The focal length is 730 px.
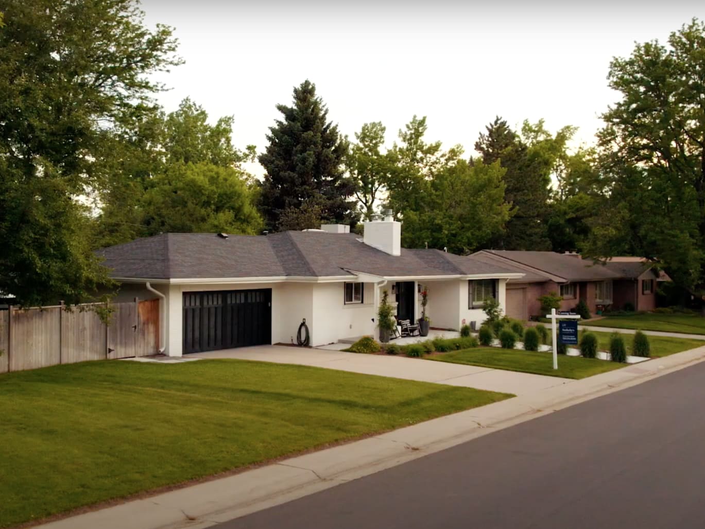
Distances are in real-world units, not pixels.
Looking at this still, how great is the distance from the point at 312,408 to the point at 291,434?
7.69 feet

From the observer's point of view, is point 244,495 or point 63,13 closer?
point 244,495

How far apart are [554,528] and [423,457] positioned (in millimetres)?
3712

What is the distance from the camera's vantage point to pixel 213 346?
2401cm

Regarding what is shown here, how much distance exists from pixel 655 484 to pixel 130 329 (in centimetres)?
1576

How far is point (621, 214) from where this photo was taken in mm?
46861

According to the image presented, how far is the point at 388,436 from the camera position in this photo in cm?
1279

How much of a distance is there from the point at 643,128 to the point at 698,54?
489 cm

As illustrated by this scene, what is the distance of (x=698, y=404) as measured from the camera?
653 inches

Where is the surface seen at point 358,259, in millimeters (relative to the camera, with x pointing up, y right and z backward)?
(206, 212, -29453)

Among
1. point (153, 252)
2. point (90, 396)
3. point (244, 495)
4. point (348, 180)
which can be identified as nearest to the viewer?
point (244, 495)

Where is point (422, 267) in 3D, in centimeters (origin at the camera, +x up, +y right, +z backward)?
(-11, 298, -3155)

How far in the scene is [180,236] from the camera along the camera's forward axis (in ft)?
85.5

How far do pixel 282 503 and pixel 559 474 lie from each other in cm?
402

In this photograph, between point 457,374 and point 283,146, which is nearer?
point 457,374

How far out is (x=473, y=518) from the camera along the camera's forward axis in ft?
27.4

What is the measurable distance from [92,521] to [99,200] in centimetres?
3058

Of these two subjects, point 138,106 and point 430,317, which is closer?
point 138,106

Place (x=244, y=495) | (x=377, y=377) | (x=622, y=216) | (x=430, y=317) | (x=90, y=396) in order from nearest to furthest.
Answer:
(x=244, y=495) → (x=90, y=396) → (x=377, y=377) → (x=430, y=317) → (x=622, y=216)

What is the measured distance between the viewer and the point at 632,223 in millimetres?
46296

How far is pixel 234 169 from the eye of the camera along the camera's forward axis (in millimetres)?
52733

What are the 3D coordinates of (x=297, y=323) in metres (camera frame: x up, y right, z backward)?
(-2.12, -1.98, -26.00)

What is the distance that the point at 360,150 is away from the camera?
211 ft
